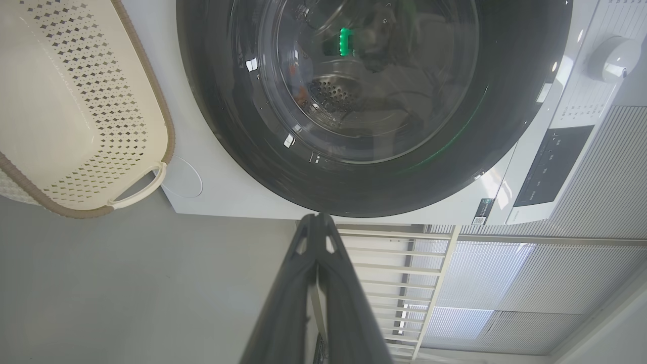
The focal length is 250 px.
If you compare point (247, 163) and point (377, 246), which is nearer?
point (247, 163)

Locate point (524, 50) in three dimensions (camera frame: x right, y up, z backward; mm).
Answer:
(233, 146, -274)

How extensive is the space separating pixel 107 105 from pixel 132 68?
85 millimetres

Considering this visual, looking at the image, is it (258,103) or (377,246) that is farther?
(377,246)

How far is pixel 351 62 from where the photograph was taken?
0.36 meters

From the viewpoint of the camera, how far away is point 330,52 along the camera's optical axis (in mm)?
356

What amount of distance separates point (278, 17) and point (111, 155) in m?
0.35

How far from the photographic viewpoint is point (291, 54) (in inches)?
14.05

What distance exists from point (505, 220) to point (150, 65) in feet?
2.14

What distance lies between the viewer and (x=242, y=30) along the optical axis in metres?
0.30

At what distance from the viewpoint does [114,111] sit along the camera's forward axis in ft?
1.28

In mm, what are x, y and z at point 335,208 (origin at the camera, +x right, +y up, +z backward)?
(20, -55, -420)

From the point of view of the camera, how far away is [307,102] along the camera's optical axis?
0.39 meters

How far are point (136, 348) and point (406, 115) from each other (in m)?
0.67

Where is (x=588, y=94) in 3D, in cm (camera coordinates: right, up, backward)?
(35.6, 11.1, -31.1)

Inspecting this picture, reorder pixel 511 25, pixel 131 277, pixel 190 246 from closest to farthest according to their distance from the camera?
pixel 511 25 → pixel 131 277 → pixel 190 246

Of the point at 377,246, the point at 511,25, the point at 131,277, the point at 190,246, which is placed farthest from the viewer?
the point at 377,246

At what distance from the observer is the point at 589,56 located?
285mm

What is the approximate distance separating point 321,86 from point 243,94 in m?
0.12

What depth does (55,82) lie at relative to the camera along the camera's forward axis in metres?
0.34

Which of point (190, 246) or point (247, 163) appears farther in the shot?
point (190, 246)

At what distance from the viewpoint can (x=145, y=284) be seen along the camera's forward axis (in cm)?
50.2

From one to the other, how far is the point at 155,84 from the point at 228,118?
13.9 centimetres
